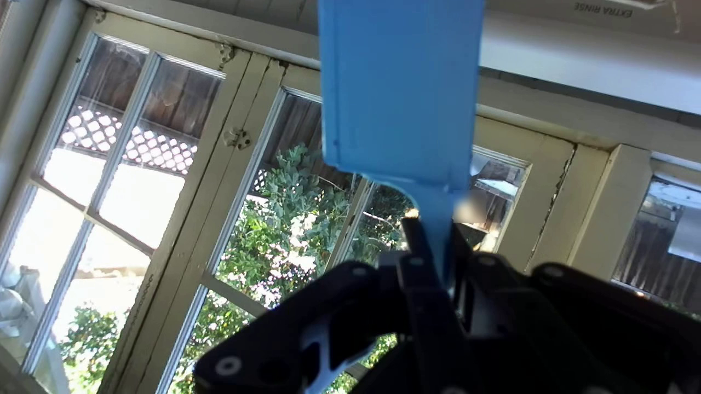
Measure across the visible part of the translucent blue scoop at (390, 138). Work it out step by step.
True span ~ 5.2 cm
Edge pixels: (323, 138), (472, 138)
Span in pixels = 472 - 323 = 149 px
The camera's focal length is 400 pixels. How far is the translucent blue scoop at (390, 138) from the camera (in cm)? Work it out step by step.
Depth = focal length * true span / span in pixels = 400 * 5.2 / 149 = 14.0 cm
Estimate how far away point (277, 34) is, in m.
0.790
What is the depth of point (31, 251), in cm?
110.0
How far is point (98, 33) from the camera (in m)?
1.063
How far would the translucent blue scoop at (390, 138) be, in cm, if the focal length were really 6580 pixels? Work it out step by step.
Depth = focal length * true span / span in pixels = 6580 * 5.2 / 149 = 229.6 cm
